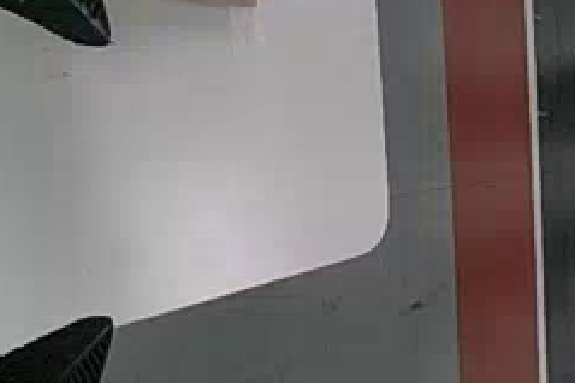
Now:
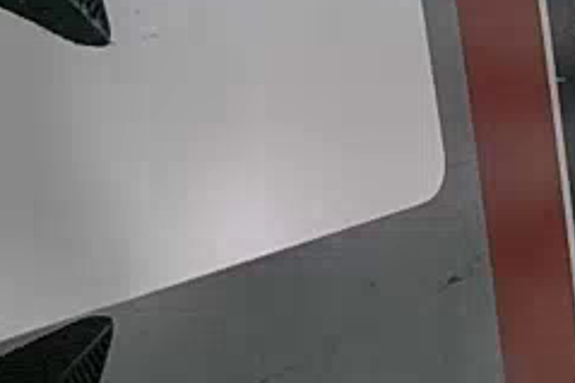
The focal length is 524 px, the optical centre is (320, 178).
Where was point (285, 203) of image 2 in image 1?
[204, 256]
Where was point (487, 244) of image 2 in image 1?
[454, 272]
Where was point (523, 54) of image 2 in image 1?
[506, 85]
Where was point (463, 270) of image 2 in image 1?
[426, 298]
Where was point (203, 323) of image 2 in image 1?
[153, 336]
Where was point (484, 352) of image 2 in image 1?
[442, 381]
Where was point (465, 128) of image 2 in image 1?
[442, 155]
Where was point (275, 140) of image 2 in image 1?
[199, 190]
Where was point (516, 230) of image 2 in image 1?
[484, 259]
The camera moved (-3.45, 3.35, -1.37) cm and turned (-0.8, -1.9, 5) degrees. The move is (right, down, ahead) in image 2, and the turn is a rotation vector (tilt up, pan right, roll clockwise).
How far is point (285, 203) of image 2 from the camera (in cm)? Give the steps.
In image 1: (204, 256)
Lens distortion: small
With the camera's turn undone = (204, 256) rotated by (0.8, 1.9, -5) degrees = (229, 257)
Disparity in x = 229 - 285 = -56 px
Pixels from centre = 229 - 320 = -91 px
Depth = (focal length * move right - pixels from centre * move ahead) / disparity = (524 * (-3.45) - (-91) * (-1.37)) / (-56) = (-1807.8 - 124.67) / (-56) = -1932.47 / (-56) = 34.5 cm
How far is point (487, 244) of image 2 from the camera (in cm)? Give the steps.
In image 1: (454, 272)
Lens distortion: small
With the camera's turn undone = (454, 272) rotated by (0.8, 1.9, -5) degrees = (480, 252)
Disparity in y = 252 - 244 = 8 px, too small to triangulate
Depth by eye ≈ 214.8 cm
